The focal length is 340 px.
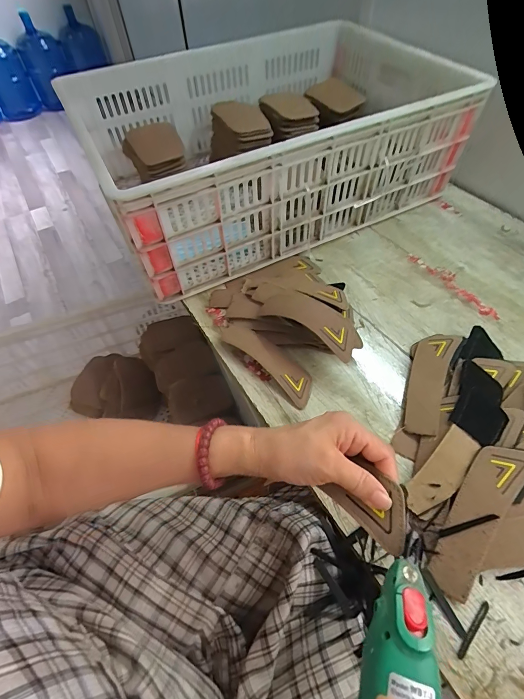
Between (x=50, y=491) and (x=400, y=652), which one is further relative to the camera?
(x=50, y=491)

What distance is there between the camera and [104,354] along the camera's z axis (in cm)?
85.4

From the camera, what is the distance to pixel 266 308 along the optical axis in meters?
0.48

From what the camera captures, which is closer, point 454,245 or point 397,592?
point 397,592

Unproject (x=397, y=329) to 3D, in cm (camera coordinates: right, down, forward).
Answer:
(20.0, -3.0, 49.9)

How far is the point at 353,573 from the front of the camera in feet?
1.10

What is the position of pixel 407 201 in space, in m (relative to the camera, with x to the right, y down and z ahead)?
(0.285, -0.290, 0.661)

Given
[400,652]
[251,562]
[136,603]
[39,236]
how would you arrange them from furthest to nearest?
[39,236]
[251,562]
[136,603]
[400,652]

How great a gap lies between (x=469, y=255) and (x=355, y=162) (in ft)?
0.84

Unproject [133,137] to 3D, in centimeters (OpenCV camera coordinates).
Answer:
(-27.3, -45.0, 72.1)

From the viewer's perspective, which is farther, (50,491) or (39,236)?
(39,236)

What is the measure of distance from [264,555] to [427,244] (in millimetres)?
565

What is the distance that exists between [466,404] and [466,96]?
1.595 ft

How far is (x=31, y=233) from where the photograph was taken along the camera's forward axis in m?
1.92

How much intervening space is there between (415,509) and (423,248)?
449mm

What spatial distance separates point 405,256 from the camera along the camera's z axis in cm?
58.9

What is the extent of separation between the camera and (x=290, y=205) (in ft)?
1.73

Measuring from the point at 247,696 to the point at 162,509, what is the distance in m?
0.19

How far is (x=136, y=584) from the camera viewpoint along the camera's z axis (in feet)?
1.02

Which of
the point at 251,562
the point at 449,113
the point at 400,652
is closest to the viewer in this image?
the point at 400,652

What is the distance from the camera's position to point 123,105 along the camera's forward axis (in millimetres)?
746

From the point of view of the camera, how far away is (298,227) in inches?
22.17

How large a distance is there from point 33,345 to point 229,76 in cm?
72.3
